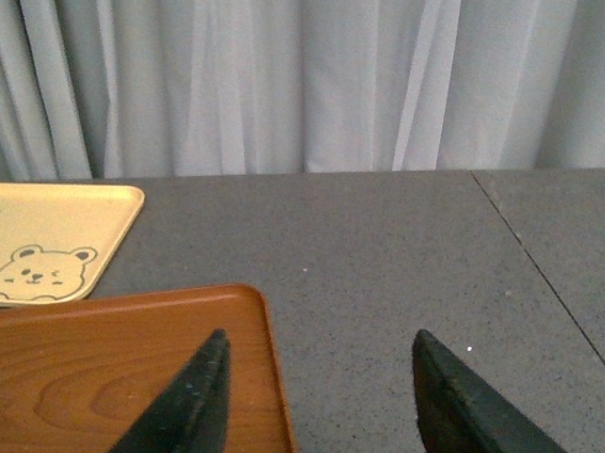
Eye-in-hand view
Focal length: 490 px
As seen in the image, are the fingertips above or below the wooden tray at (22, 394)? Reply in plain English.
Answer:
The fingertips appear above the wooden tray at (22, 394) in the image.
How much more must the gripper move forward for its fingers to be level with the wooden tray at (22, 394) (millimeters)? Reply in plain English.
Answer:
Along the tool axis, the wooden tray at (22, 394) sits beyond the tool tip by 190 millimeters.
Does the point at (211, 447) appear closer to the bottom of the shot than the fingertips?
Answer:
Yes.
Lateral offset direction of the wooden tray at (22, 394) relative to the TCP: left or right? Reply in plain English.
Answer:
To bring the tool in line with the wooden tray at (22, 394), nudge it left.
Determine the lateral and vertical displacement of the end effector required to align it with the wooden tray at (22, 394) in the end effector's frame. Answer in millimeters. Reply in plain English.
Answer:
The sideways and vertical offset from the gripper's axis to the wooden tray at (22, 394) is 211 millimeters left and 230 millimeters down.
